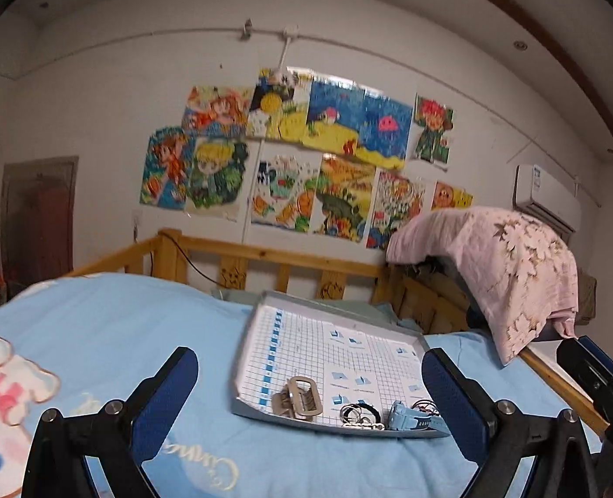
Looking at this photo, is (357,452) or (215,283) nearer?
(357,452)

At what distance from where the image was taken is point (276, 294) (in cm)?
50.0

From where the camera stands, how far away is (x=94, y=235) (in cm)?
110.5

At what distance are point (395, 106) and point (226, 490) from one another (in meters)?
1.45

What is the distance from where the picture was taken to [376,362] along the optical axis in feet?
1.46

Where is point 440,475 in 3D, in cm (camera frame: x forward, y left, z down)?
(22.2, -17.3, 28.7)

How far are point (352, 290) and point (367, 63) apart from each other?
3.774 feet

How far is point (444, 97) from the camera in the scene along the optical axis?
3.805 ft

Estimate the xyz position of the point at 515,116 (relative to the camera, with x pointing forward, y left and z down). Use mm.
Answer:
(1217, -1356, -921)

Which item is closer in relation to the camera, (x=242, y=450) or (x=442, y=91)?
(x=242, y=450)

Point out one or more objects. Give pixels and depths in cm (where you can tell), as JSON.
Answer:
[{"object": "beige metal buckle", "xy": [299, 398], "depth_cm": 29.8}, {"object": "light blue watch", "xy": [411, 418], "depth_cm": 28.5}, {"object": "pink blanket", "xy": [511, 266], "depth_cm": 53.6}, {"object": "wooden bed rail", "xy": [271, 257], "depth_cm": 117.3}, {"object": "black hair tie", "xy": [357, 412]}, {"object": "grey tray", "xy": [241, 362], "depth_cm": 33.8}]

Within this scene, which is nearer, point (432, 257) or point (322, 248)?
point (432, 257)

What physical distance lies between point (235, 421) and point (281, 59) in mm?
1366

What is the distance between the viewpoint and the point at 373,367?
431 mm

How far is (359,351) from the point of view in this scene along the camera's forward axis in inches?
18.21

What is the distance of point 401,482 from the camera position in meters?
0.22

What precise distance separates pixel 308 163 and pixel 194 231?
595mm

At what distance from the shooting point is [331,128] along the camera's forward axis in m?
1.15
